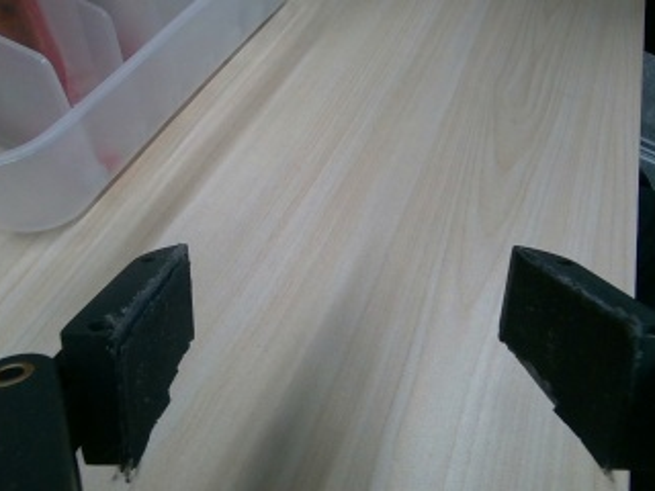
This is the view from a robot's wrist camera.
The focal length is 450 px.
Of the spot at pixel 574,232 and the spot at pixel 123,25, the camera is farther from the spot at pixel 574,232.
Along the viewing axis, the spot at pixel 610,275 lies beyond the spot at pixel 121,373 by 137 millimetres.
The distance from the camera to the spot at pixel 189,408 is 142 millimetres.
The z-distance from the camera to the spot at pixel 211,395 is 145 millimetres.
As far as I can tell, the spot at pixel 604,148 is 243 millimetres from the camera.
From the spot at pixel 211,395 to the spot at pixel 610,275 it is 176 millimetres.
